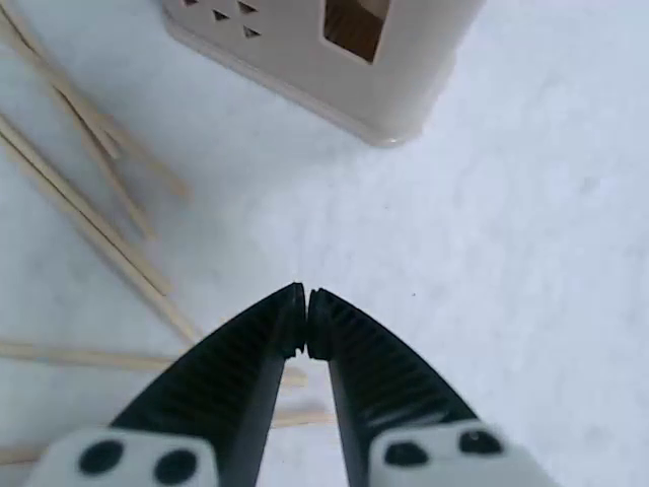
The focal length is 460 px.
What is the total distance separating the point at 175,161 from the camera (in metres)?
0.226

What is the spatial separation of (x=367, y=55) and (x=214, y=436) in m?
0.142

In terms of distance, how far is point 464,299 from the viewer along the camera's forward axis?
0.216m

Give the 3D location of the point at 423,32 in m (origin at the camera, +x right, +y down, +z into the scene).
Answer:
(0.029, -0.068, 0.149)

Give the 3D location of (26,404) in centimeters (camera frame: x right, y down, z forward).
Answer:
(-13.4, 7.0, 20.0)

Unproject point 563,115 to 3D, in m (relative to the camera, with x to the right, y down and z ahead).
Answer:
(0.118, -0.066, 0.236)

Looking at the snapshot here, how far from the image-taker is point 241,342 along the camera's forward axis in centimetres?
10.9

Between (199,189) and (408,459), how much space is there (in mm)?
180

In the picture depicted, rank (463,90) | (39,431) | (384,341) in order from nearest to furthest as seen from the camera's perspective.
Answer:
(384,341) → (39,431) → (463,90)

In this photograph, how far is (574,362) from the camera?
0.695 feet

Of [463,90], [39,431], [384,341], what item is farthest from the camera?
[463,90]

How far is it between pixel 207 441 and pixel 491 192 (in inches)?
7.42

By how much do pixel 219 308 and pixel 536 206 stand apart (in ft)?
0.529

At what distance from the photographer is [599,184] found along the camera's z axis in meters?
0.229

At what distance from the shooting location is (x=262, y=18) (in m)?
0.183

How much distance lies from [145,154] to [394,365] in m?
0.179

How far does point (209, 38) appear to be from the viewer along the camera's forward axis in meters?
0.221

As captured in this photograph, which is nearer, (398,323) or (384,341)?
(384,341)

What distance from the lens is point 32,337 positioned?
0.676 ft

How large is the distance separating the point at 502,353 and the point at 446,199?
0.077 m

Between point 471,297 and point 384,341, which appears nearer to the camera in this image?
point 384,341

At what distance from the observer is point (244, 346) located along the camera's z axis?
107mm
